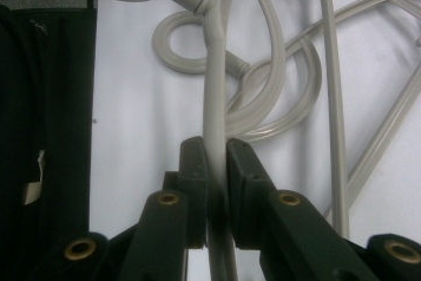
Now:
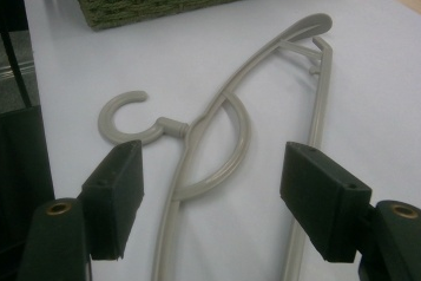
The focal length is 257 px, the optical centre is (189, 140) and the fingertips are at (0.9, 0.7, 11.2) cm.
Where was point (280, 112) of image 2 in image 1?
[358, 81]
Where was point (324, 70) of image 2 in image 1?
out of view
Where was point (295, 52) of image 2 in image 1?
[406, 12]
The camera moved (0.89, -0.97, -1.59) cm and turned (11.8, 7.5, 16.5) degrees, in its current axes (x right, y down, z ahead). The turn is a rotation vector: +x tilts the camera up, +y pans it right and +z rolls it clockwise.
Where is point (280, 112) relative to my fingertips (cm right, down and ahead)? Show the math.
Same point in image 1: (358, 81)
Lens distortion: small, but the shift is too small to rely on once the turn is undone
Depth: about 24.5 cm
Right of the camera = (x - centre x) * depth / focal length = (280 - 189) * 24.5 / 257 = 8.7 cm
Down from the camera = (y - centre y) * depth / focal length = (112 - 140) * 24.5 / 257 = -2.7 cm
Offset = (right, down, depth) - fingertips = (8.7, -2.7, 24.5) - (0.9, 0.7, 11.2) = (7.8, -3.4, 13.3) cm
If I closed now, would that point be between the fingertips? no
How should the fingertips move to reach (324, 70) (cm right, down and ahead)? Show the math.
Same point in image 1: out of view, so can't triangulate
Depth: about 25.5 cm
Right of the camera = (x - centre x) * depth / focal length = (324 - 189) * 25.5 / 257 = 13.4 cm
Down from the camera = (y - centre y) * depth / focal length = (70 - 140) * 25.5 / 257 = -6.9 cm
Offset = (right, down, depth) - fingertips = (13.4, -6.9, 25.5) - (0.9, 0.7, 11.2) = (12.5, -7.6, 14.3) cm
If I closed now, would that point be between the fingertips? no
